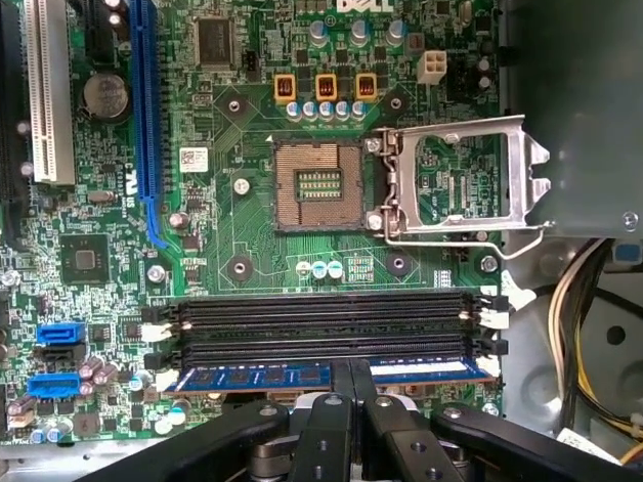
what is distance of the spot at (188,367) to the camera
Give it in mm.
Roughly 182mm.
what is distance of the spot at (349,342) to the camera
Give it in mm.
Roughly 186mm.
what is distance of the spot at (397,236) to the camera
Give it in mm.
Roughly 190mm.
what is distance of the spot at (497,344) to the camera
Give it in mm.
Roughly 177mm.
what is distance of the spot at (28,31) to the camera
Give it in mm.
Roughly 169mm.
